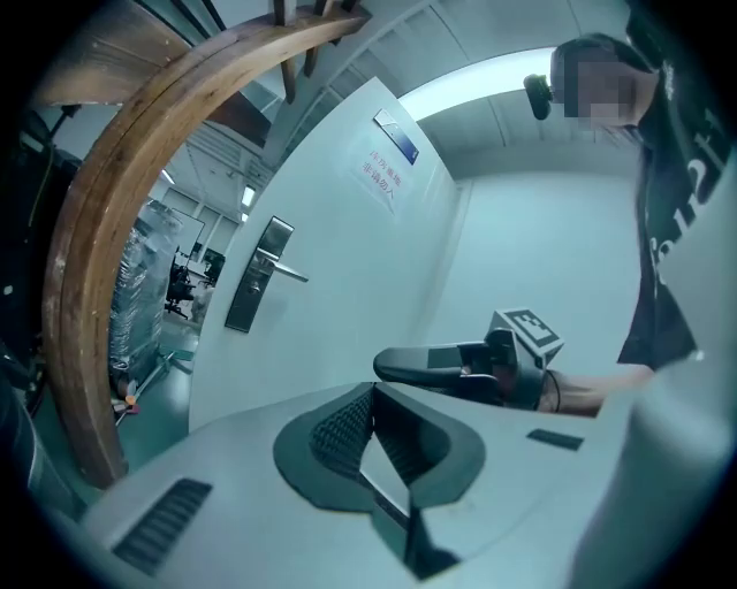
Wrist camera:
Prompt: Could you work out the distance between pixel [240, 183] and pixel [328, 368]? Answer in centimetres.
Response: Estimated: 404.9 cm.

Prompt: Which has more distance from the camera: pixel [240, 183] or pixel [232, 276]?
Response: Farther: pixel [240, 183]

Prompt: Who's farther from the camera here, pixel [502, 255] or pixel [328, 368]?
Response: pixel [502, 255]

